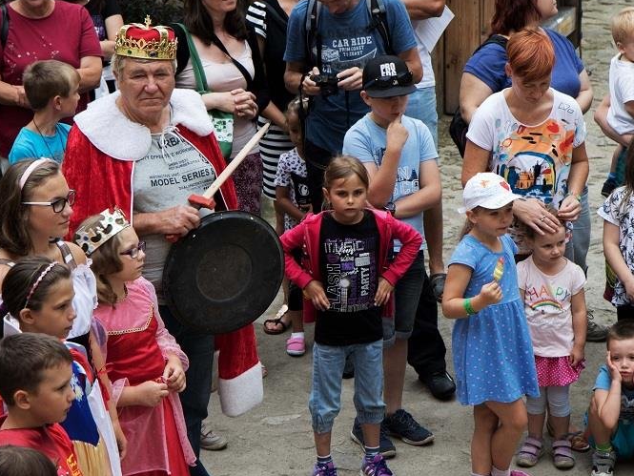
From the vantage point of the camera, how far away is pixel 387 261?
948 cm

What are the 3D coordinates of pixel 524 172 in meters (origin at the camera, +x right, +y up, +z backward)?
(0.92, 0.29, -10.09)

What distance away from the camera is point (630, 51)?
10.7 metres

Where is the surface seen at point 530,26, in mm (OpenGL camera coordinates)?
(985, 977, -10577)

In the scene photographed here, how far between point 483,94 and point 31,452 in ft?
17.6

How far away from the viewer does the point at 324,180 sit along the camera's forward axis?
9.11m

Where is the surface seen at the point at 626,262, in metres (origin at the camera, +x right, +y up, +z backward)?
(1.37, -0.11, -10.12)

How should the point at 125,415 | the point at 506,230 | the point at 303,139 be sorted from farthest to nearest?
the point at 303,139
the point at 506,230
the point at 125,415

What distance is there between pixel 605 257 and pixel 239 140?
1.97 m

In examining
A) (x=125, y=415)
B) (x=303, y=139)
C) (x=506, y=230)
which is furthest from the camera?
(x=303, y=139)

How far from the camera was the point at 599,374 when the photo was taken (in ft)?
33.4

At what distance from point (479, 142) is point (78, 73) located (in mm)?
2310

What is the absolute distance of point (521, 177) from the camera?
1011cm

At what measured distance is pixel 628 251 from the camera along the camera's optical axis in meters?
10.1

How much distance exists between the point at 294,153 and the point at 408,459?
2279 mm

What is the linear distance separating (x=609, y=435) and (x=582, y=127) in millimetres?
1516

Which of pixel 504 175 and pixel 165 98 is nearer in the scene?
pixel 165 98

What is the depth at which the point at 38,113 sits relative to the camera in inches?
398

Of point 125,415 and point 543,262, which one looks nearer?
point 125,415

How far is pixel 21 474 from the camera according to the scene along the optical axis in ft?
18.3

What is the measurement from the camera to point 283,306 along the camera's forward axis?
1253 cm

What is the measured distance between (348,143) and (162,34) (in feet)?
6.34
